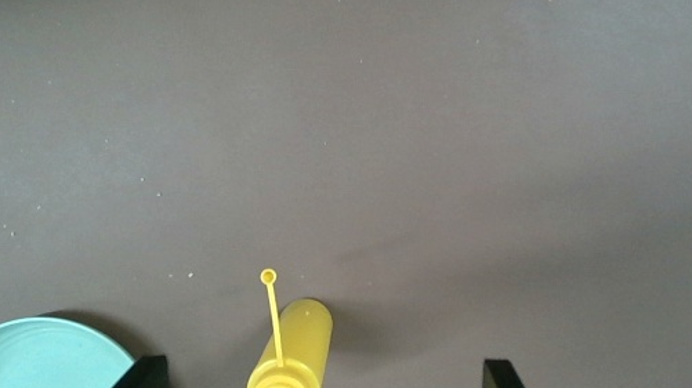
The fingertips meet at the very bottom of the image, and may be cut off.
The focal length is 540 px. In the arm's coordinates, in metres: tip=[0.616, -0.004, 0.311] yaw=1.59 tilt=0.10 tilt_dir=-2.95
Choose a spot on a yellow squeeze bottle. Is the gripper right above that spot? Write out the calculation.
Yellow squeeze bottle: pixel (285, 381)
Spot straight below the gripper: (357, 236)
Offset right in the image: about -0.043 m
Offset up in the image: about -0.071 m
Image right, in the arm's axes = (cos(yaw), sin(yaw)) = (cos(1.59), sin(1.59)) = (-0.019, 1.000)
Image up, in the arm's axes = (-sin(yaw), cos(yaw)) = (-1.000, -0.019)
Move = offset right * image right + offset up * image up = -0.043 * (-0.019, 1.000) + (-0.071) * (-1.000, -0.019) = (0.072, -0.042) m
New position = tip + move = (0.616, -0.004) + (0.072, -0.042) = (0.688, -0.046) m
Distance to move = sqrt(0.072^2 + (-0.042)^2) = 0.083 m
Lined up (within 0.02 m)? 0.083 >= 0.02, so no
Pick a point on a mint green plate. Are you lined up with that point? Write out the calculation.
Mint green plate: pixel (33, 373)
Spot straight below the gripper: (357, 236)
Offset right in the image: about -0.294 m
Offset up in the image: about -0.119 m
Image right, in the arm's axes = (cos(yaw), sin(yaw)) = (cos(1.59), sin(1.59)) = (-0.019, 1.000)
Image up, in the arm's axes = (-sin(yaw), cos(yaw)) = (-1.000, -0.019)
Move = offset right * image right + offset up * image up = -0.294 * (-0.019, 1.000) + (-0.119) * (-1.000, -0.019) = (0.125, -0.292) m
New position = tip + move = (0.616, -0.004) + (0.125, -0.292) = (0.741, -0.296) m
Distance to move = sqrt(0.125^2 + (-0.292)^2) = 0.318 m
Lined up (within 0.02 m)? 0.318 >= 0.02, so no
